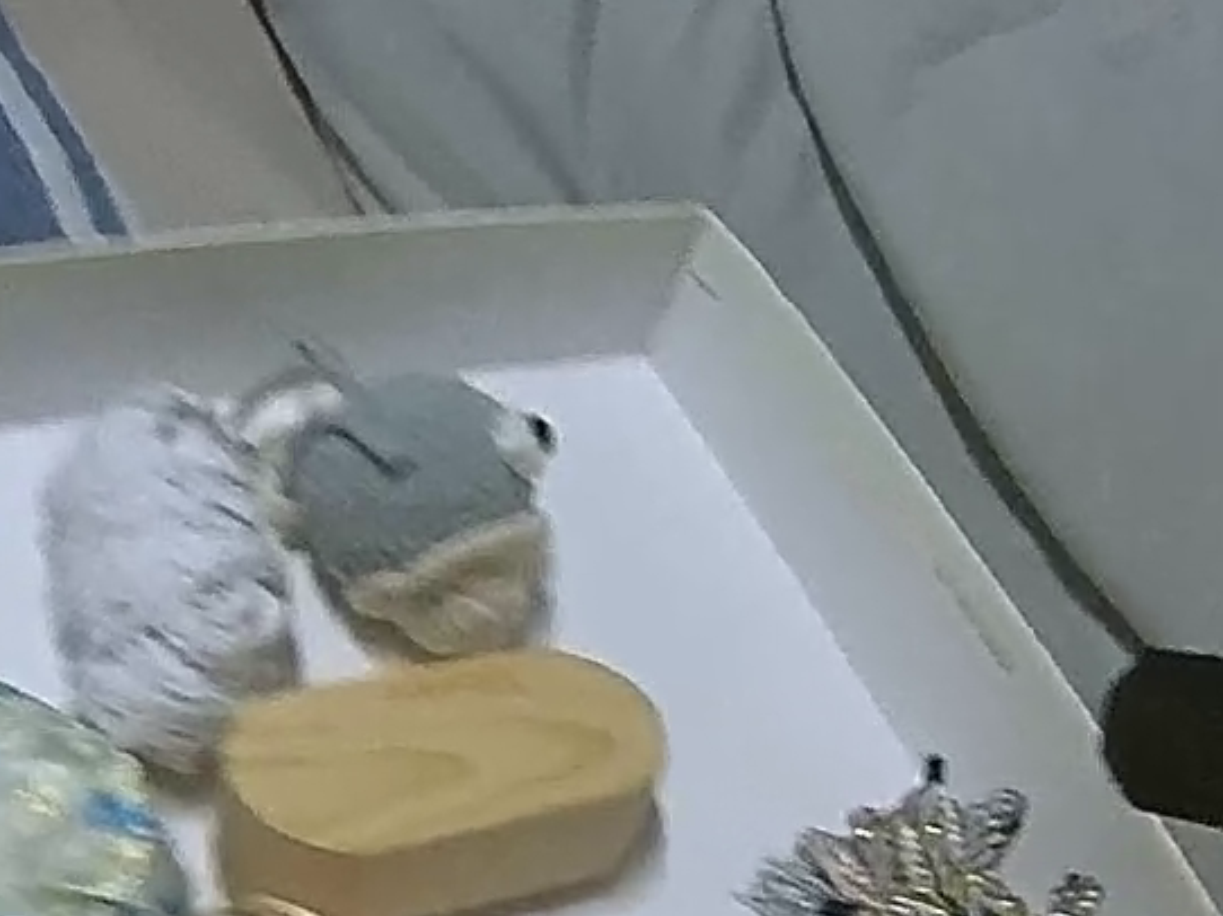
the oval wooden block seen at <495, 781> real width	5.0 centimetres
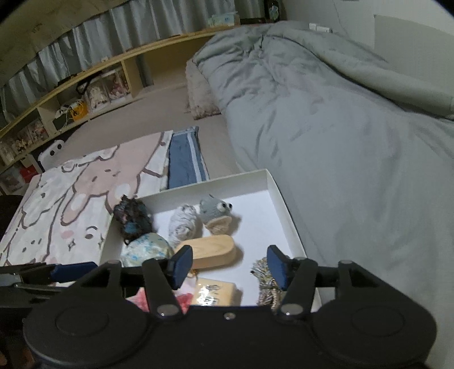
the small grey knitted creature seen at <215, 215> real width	5.5 centimetres
